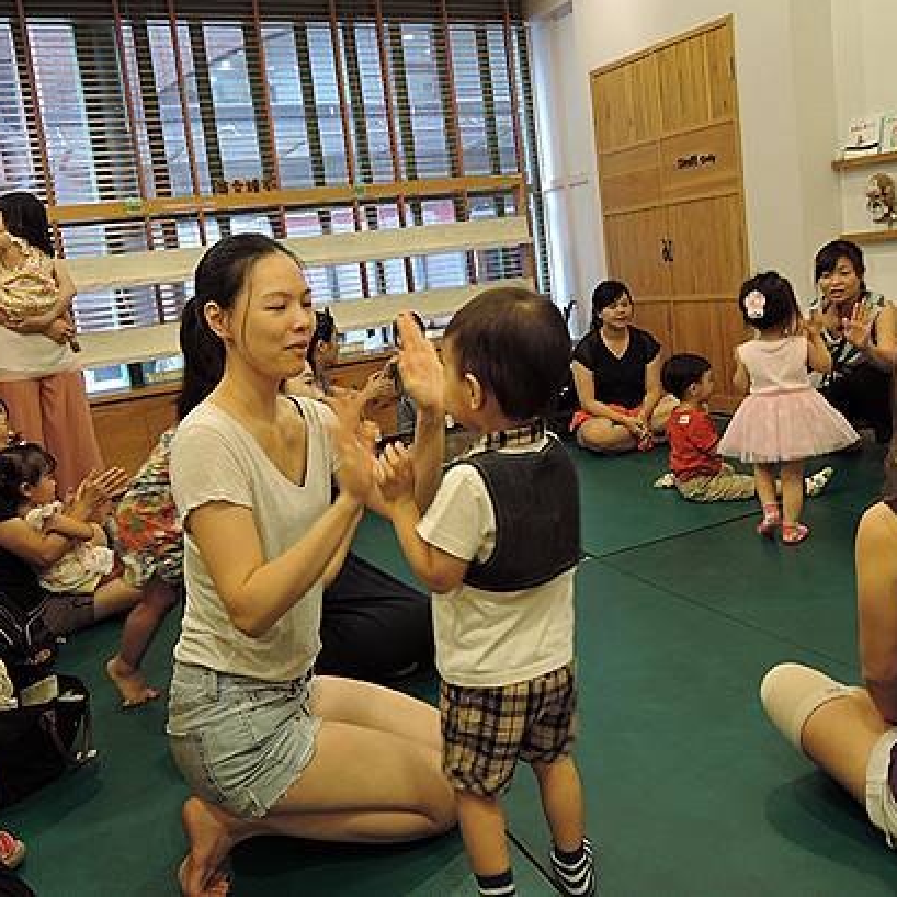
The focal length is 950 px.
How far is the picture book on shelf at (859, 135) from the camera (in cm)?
526.6
